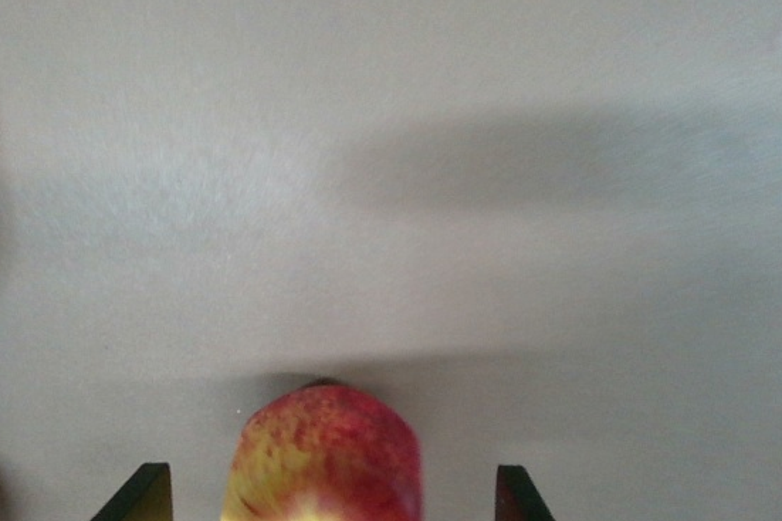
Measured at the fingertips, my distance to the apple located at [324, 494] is 2 centimetres.
